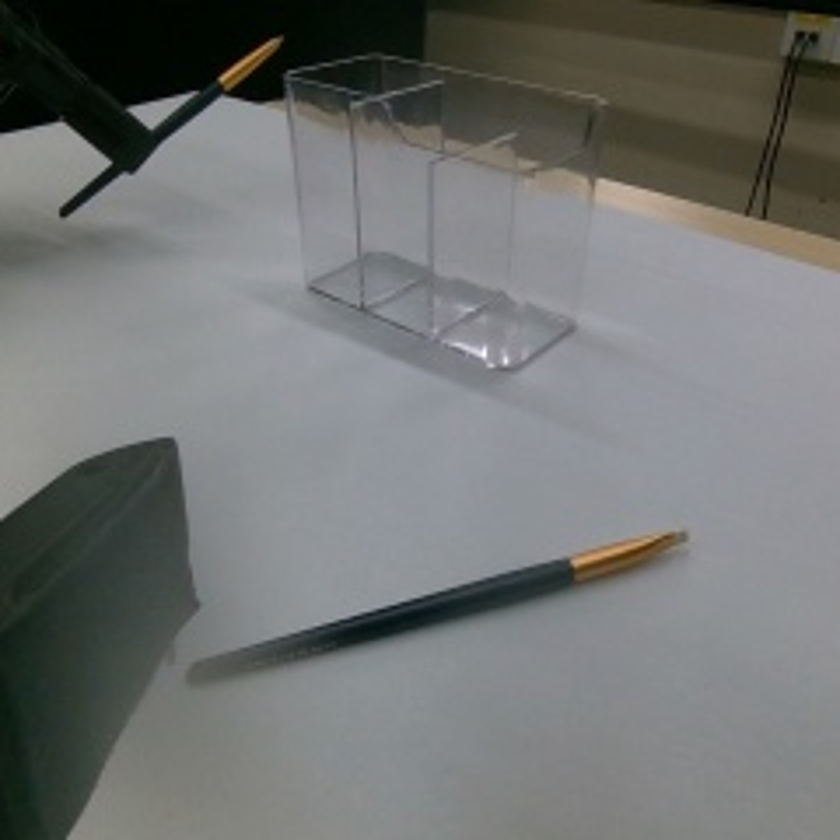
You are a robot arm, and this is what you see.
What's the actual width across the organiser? 5.1 inches
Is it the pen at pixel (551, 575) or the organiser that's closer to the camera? the pen
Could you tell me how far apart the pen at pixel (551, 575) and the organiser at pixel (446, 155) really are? 6.3 inches
